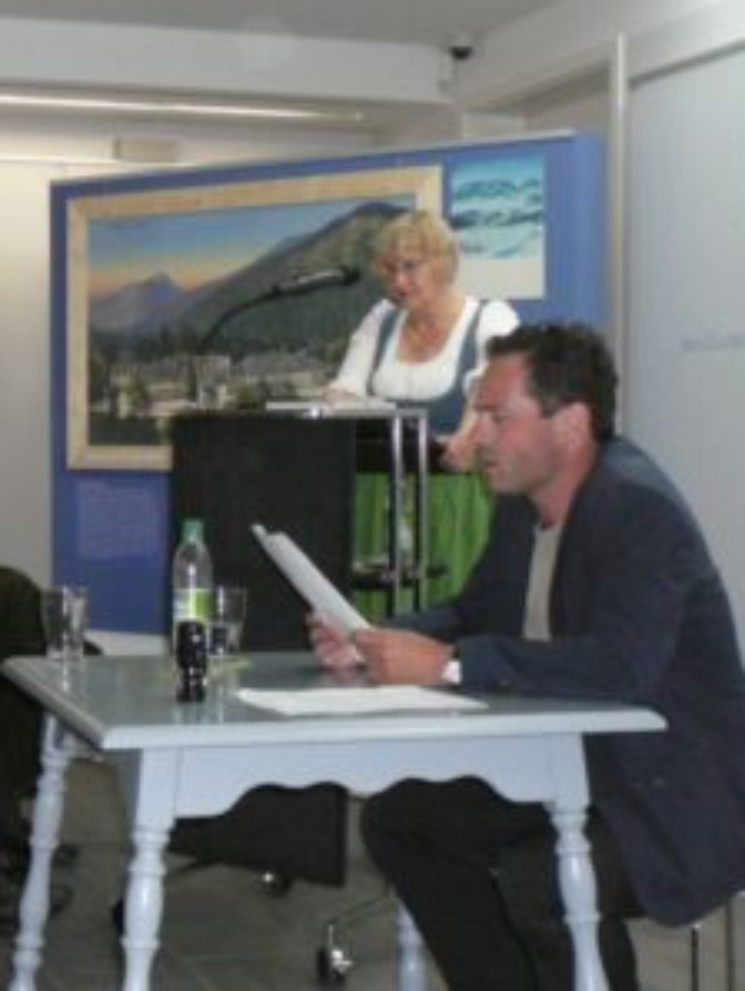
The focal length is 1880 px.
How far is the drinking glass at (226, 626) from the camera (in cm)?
319.8
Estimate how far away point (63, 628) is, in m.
3.139
